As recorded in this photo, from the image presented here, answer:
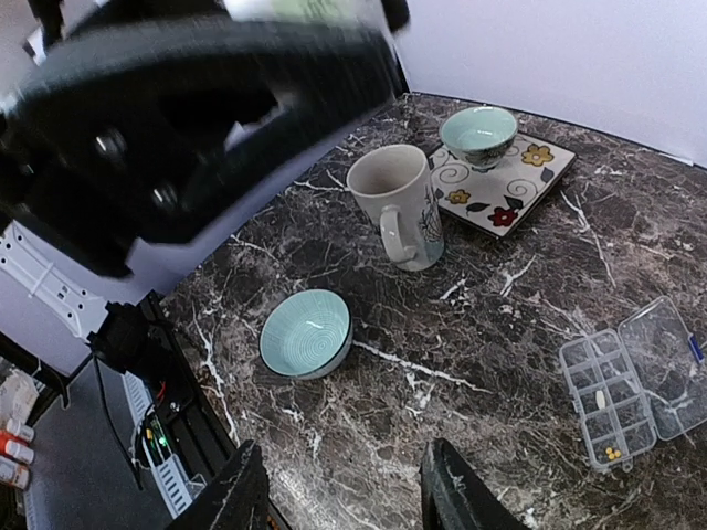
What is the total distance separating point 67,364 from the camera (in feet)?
2.027

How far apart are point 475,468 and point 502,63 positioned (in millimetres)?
651

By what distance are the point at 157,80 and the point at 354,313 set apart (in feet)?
1.386

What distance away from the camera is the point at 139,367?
1.550 ft

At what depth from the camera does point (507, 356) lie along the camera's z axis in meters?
0.358

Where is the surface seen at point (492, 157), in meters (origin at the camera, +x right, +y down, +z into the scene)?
(0.206, -0.150, 0.482)

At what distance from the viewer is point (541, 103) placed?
58.1 centimetres

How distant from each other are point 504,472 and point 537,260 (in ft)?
0.809

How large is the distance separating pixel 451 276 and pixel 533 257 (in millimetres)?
104

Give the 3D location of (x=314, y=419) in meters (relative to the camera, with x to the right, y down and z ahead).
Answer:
(-0.032, 0.169, 0.396)

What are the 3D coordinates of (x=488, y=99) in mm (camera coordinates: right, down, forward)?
(294, -336, 678)

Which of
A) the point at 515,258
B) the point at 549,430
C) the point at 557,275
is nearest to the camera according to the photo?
the point at 549,430

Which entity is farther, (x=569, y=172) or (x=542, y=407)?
(x=569, y=172)

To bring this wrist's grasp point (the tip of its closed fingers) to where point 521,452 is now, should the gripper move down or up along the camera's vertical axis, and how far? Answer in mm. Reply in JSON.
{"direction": "down", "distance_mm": 118}

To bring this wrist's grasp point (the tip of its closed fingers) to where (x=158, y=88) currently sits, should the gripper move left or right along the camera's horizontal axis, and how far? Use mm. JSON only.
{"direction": "left", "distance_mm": 38}

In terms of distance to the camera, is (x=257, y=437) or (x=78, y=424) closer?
(x=257, y=437)

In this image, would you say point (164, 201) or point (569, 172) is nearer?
point (164, 201)

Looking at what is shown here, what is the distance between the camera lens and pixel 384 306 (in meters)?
0.459

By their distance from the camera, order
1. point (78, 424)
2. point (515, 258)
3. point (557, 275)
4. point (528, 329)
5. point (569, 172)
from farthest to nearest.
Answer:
point (78, 424), point (569, 172), point (515, 258), point (557, 275), point (528, 329)

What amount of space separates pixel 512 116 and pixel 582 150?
0.428 feet

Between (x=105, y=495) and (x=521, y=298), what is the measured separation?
63.0 centimetres

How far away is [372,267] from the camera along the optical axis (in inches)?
19.95

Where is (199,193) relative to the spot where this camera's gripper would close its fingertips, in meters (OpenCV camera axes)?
(-0.037, -0.070, -0.004)

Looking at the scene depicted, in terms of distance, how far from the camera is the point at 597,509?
0.227 metres

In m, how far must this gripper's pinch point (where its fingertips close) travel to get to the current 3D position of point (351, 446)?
0.298

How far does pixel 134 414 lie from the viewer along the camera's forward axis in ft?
1.622

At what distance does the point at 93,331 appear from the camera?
39.1 cm
